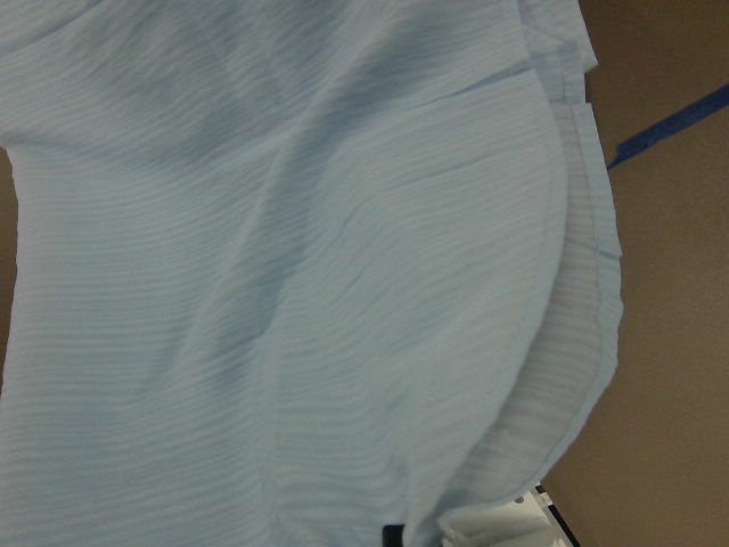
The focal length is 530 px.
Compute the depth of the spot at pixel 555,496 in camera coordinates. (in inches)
15.3
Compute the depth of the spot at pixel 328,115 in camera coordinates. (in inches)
10.4
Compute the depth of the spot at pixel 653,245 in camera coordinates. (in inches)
12.3
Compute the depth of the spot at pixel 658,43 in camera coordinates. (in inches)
10.8
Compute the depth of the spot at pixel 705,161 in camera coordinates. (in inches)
11.5
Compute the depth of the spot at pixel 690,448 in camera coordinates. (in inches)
13.9
